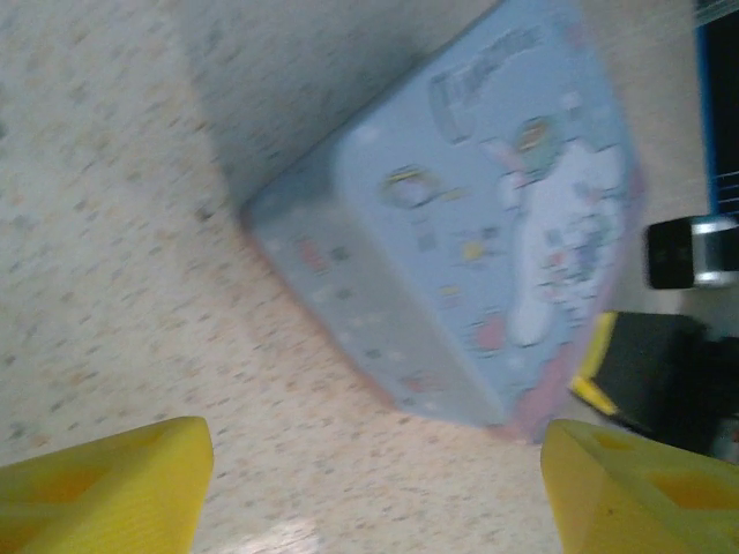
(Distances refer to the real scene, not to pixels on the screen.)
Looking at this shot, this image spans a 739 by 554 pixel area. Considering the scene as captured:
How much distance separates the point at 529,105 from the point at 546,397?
0.373ft

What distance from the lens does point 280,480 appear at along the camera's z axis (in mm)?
182

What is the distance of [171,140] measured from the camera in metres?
0.166

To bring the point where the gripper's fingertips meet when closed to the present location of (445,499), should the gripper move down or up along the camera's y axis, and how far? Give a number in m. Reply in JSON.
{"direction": "down", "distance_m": 0.085}

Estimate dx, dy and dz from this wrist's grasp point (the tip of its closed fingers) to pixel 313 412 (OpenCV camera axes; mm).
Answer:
(-25, 25, 101)

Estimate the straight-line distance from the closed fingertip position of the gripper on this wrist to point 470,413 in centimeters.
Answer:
8.2

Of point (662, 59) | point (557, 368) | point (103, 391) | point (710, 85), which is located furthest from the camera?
point (710, 85)

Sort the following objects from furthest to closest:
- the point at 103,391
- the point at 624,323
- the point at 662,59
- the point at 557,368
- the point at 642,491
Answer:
1. the point at 662,59
2. the point at 624,323
3. the point at 557,368
4. the point at 103,391
5. the point at 642,491

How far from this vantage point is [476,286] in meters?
0.149

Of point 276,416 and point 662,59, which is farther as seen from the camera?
point 662,59

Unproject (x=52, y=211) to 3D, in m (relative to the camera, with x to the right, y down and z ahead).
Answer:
(-0.101, -0.021, 0.142)

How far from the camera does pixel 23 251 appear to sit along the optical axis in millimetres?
136

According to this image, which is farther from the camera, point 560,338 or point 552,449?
point 560,338

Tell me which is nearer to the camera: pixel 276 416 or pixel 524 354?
pixel 524 354

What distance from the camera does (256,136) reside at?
0.188 metres

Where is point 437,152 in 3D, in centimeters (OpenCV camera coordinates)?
(2.2, -4.0, 14.4)

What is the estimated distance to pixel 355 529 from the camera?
0.203 m

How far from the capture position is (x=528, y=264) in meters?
0.167

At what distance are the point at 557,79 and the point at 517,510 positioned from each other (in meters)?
0.247

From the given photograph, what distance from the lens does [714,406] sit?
0.207 meters

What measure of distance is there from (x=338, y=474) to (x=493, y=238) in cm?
12.4

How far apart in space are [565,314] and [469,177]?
7.1 cm

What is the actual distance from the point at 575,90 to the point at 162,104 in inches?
6.87

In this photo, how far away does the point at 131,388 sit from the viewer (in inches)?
5.96

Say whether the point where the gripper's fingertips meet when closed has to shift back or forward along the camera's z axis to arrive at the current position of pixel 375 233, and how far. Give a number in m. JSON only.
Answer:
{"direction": "forward", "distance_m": 0.034}

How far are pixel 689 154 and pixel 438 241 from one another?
0.572 m

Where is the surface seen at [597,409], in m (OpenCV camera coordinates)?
(0.125, 0.073, 0.245)
